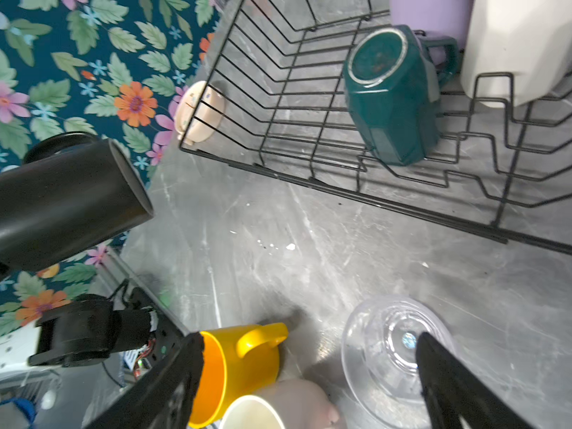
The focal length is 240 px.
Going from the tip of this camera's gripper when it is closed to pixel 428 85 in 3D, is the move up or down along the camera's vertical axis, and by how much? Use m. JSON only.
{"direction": "up", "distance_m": 0.146}

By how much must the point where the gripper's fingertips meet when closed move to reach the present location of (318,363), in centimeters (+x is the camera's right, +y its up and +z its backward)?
(3.3, -11.9, -19.5)

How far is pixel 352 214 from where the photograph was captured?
310 millimetres

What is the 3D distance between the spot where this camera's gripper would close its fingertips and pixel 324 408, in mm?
198

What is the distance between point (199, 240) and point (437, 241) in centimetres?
39.9

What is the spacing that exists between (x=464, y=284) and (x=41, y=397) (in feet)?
3.102

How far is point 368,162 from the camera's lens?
0.313m

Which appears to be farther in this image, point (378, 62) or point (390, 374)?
point (390, 374)

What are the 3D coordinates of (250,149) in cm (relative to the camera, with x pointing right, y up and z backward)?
(-5.8, 10.7, -42.4)

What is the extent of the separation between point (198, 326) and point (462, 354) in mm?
377

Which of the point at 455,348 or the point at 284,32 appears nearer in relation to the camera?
the point at 455,348

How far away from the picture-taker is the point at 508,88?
0.630 feet

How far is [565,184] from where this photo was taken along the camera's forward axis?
0.645 ft

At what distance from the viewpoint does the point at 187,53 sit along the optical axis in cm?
70.8

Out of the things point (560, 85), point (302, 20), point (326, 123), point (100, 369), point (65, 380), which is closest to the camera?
point (560, 85)

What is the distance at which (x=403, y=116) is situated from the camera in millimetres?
194

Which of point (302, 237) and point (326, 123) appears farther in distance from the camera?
point (326, 123)

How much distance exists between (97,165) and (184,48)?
64.7 cm

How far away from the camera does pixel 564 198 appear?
195 millimetres

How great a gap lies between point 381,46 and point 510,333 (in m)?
0.256

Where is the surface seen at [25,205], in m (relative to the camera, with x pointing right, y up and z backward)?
(-0.191, 0.007, -0.196)

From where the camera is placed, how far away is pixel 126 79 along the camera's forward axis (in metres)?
0.628

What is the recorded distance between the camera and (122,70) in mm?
616

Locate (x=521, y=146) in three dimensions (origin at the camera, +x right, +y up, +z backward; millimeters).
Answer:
(238, 65, -221)

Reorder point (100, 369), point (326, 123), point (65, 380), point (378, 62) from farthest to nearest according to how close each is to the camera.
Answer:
point (65, 380) > point (100, 369) > point (326, 123) > point (378, 62)

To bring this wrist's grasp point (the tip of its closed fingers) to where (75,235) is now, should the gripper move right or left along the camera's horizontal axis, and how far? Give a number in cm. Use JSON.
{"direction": "left", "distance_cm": 17.7}

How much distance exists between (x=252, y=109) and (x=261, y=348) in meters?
0.399
